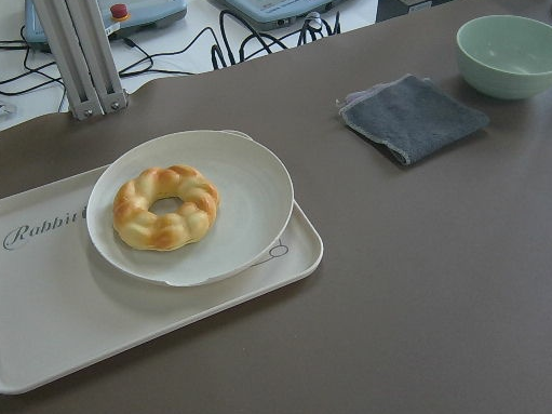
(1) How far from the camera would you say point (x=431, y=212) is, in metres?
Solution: 0.505 metres.
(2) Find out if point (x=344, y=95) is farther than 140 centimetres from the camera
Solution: No.
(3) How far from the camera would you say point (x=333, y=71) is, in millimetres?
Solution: 676 millimetres.
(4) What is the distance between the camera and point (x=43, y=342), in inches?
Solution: 16.3 inches.
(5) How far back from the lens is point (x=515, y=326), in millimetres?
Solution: 416 millimetres.
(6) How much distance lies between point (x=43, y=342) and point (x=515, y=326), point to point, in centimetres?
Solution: 39.5 centimetres.
